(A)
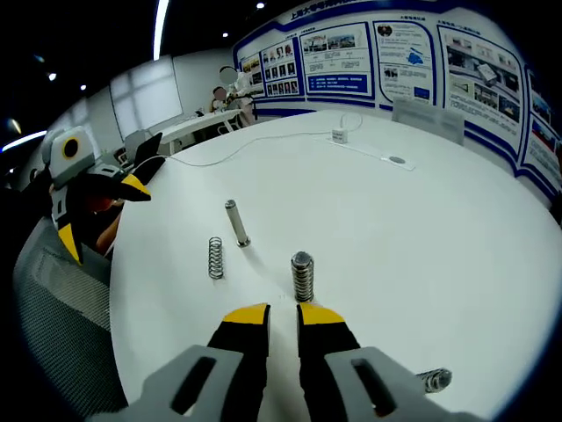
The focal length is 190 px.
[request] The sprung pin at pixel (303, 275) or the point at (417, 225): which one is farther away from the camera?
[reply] The point at (417, 225)
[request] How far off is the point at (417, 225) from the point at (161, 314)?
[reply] About 32.6 centimeters
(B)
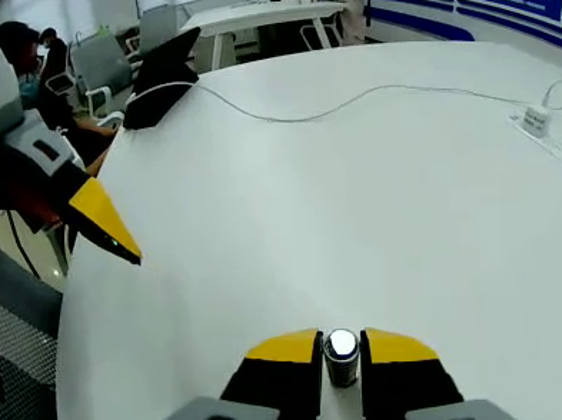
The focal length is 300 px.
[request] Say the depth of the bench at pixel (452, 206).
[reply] About 23.2 centimeters
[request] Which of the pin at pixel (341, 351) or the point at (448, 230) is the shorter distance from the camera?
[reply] The pin at pixel (341, 351)
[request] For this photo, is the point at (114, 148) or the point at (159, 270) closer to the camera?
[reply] The point at (159, 270)
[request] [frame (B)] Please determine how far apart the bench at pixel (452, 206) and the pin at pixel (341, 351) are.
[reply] About 18.4 centimeters
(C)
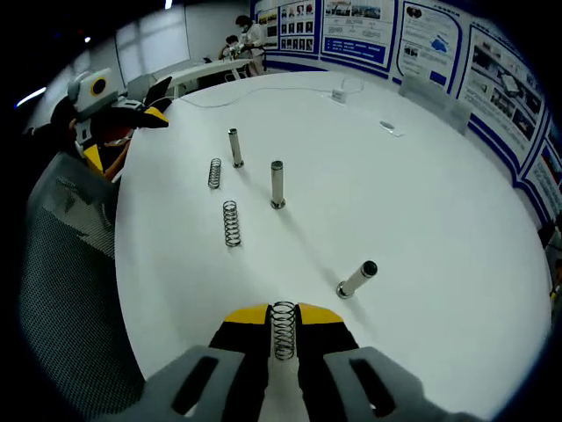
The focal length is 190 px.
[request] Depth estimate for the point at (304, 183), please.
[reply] About 23.6 centimeters
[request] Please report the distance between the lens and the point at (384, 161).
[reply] About 27.8 centimeters
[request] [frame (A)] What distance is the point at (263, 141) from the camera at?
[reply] About 55.2 centimeters
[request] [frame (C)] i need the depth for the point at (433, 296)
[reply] About 14.2 centimeters
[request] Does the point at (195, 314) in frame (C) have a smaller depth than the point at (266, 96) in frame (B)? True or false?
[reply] True
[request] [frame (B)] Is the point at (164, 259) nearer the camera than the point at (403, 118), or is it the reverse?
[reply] The point at (164, 259)
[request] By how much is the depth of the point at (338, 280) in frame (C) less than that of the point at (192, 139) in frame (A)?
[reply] 310.1 centimeters
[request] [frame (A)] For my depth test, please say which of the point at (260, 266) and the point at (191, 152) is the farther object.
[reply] The point at (191, 152)
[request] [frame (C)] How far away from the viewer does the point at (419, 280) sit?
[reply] About 15.5 centimeters
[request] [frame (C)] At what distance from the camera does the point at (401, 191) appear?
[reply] About 23.5 centimeters
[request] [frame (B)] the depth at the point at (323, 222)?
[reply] About 24.4 centimeters
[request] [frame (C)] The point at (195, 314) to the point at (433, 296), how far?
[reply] About 24.6 centimeters
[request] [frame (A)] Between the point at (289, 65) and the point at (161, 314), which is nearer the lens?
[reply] The point at (161, 314)
